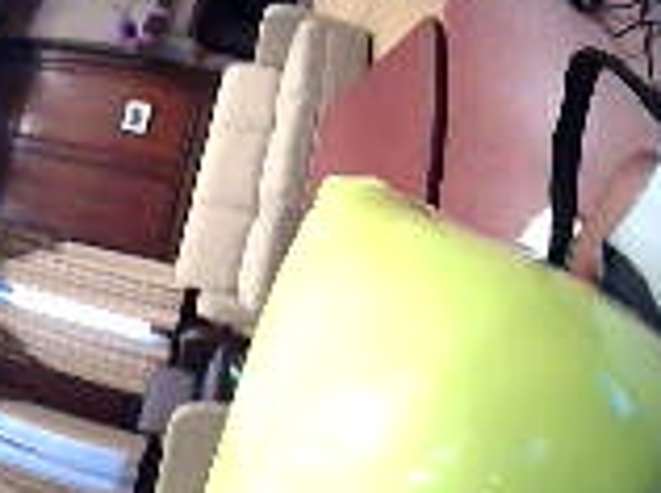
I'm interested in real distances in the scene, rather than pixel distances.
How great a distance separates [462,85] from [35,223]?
13.654 ft

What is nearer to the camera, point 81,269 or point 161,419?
point 161,419

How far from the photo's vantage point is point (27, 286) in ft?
8.43

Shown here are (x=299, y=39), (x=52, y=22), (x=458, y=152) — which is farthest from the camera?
(x=52, y=22)

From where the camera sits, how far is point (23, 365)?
2.56 metres

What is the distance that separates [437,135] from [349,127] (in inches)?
14.92

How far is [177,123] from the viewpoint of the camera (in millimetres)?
3329

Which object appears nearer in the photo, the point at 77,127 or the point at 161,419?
the point at 161,419

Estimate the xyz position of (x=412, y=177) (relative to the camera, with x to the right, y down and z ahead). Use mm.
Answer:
(146, -118, 587)

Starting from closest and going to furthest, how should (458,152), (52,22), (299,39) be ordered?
1. (458,152)
2. (299,39)
3. (52,22)

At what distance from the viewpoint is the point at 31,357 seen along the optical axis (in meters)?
2.58

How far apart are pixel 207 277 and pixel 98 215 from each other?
2182mm

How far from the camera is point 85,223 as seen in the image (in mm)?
2926

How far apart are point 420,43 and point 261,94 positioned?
1.72m

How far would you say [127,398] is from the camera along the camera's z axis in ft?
10.14

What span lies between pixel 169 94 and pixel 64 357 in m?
3.48

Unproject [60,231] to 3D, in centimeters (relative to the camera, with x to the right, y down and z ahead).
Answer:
(-300.2, -18.7, 280.1)

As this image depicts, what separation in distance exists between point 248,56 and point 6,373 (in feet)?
16.93

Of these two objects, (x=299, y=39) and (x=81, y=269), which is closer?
(x=299, y=39)

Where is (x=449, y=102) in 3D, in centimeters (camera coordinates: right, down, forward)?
(20.9, -23.0, 52.6)

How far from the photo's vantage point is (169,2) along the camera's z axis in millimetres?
3050

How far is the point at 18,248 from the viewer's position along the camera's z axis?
253.3 cm

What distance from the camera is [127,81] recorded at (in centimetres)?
306.8
